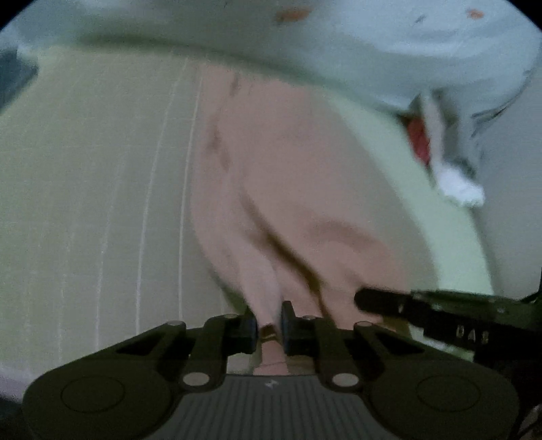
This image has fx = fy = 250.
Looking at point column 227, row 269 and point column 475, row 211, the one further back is point column 475, row 211.
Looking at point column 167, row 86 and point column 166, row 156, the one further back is point column 167, row 86.
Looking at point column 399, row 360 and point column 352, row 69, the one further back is point column 352, row 69.
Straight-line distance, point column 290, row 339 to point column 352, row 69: 23.5 in.
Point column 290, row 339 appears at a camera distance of 3.4 in.
